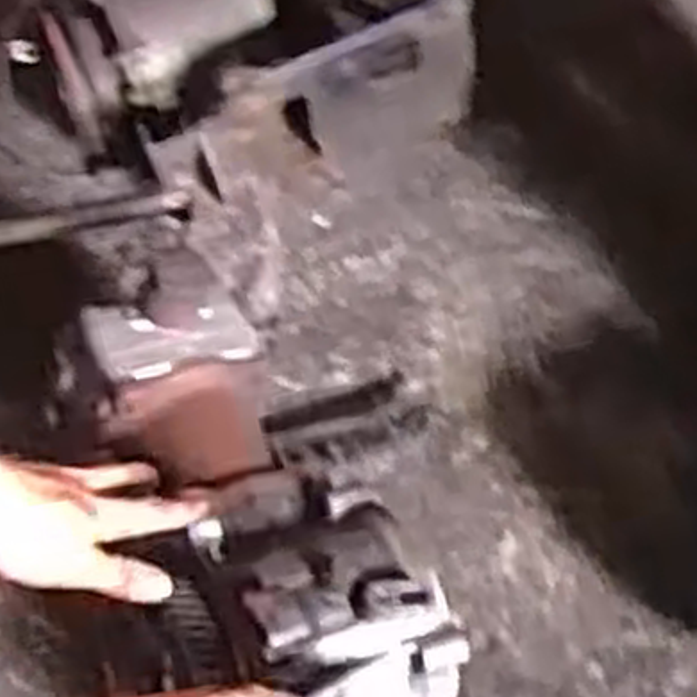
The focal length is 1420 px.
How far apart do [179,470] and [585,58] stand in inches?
28.85

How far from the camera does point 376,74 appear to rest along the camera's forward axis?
3.677 ft

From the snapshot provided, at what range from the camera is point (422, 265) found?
3.973ft

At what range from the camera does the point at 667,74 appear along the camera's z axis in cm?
141.0

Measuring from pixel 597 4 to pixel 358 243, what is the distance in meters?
0.430

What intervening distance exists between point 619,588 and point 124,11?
0.592 metres

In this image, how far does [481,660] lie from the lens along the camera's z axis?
3.279 ft

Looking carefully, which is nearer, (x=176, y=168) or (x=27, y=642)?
(x=27, y=642)

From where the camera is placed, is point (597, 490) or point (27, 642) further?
point (597, 490)

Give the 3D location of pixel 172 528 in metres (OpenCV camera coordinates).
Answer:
(-0.098, 0.100, 0.783)

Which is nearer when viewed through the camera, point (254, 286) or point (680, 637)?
point (680, 637)

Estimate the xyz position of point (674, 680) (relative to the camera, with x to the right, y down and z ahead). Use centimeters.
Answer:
(22.7, 23.2, 101.7)

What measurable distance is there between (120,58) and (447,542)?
1.520 feet

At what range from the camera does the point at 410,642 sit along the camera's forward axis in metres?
0.835

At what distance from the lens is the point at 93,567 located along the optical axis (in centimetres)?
71.5

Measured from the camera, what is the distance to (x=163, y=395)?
91.6 centimetres

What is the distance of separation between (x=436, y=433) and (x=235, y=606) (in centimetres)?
36.2

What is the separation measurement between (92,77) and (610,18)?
57.7cm

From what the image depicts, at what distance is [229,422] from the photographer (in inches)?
36.72

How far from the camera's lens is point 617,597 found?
105.3cm

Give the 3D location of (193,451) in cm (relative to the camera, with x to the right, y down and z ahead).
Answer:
(-10.1, 6.7, 92.2)
